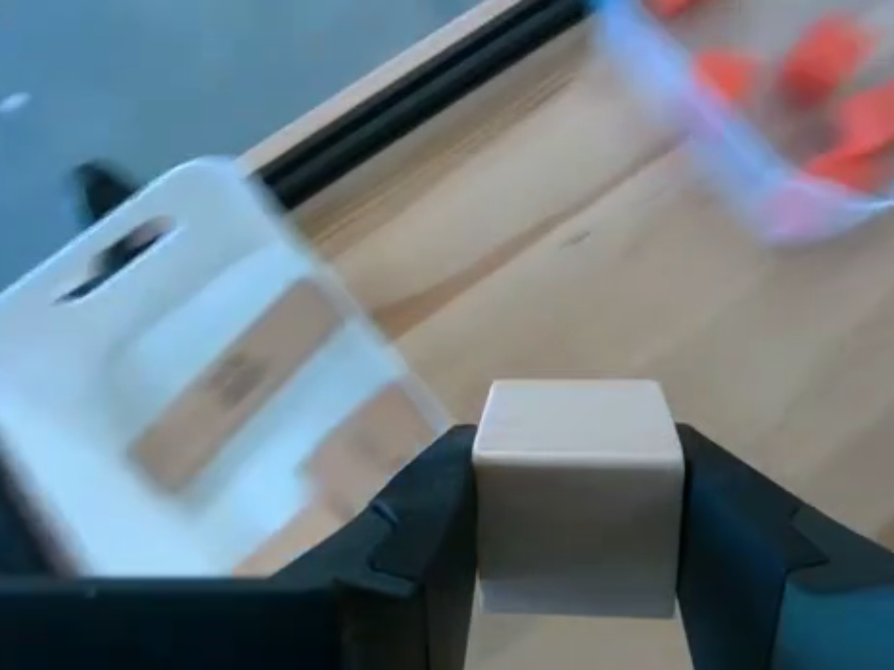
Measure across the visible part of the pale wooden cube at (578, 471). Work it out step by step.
True size ~ 3.8 cm
Edges: (578, 381), (578, 615)
Size in pixels = 615 - 381 = 234 px
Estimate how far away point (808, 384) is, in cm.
32.3
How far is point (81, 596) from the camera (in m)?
0.03
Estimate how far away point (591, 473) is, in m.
0.09
